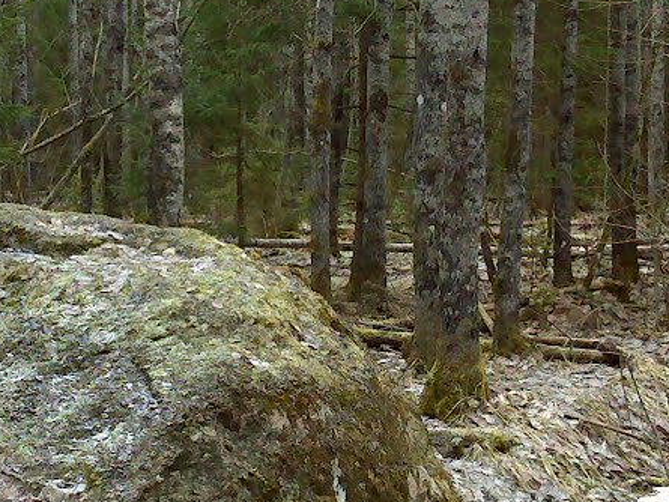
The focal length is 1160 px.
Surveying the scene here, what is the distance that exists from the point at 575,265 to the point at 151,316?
12.6 metres

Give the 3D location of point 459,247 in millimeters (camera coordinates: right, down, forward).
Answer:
(956, -30, 9300)

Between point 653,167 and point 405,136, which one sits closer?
point 653,167

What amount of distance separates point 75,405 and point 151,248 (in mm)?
1591

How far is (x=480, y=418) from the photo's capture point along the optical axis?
893 cm

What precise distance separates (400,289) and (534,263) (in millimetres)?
3814

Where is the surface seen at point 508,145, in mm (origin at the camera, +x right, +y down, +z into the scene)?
(1690, -1046, 11801)

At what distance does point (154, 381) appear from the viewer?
648 cm

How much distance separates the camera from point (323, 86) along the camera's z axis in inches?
472

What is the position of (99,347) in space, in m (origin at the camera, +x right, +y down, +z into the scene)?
(-1.40, 0.58, 6.84)

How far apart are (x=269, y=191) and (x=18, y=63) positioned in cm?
494

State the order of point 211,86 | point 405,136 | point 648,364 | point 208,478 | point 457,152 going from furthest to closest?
point 405,136 → point 211,86 → point 648,364 → point 457,152 → point 208,478

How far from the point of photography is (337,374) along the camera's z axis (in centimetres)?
683

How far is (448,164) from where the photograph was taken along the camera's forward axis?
9404 mm

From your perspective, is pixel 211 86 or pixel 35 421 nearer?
pixel 35 421

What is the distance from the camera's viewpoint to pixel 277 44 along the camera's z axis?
14.4m

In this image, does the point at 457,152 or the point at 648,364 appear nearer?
the point at 457,152

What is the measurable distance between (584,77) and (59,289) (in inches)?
551

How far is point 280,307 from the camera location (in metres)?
7.21

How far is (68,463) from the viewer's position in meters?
6.22

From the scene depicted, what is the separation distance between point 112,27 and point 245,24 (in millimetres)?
3094

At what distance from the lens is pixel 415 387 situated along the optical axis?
958 centimetres

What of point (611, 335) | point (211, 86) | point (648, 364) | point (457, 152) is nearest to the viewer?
point (457, 152)
